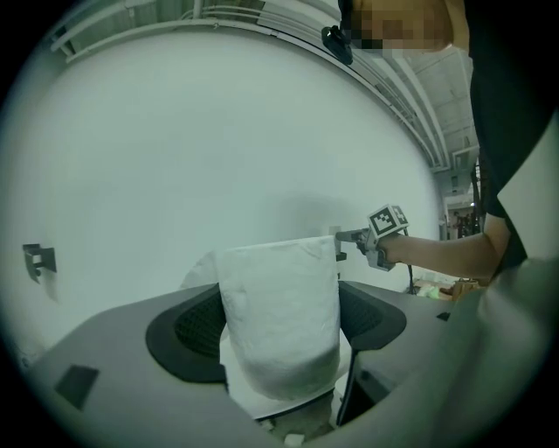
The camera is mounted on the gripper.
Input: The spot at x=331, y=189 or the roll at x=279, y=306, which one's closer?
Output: The roll at x=279, y=306
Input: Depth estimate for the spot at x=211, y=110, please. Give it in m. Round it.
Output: 0.35 m
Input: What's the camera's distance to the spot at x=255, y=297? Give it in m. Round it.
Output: 0.07 m
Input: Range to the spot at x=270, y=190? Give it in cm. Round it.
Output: 41 cm
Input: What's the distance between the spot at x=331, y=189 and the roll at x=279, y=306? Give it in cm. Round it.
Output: 51 cm
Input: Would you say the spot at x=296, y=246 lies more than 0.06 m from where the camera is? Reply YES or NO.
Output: YES
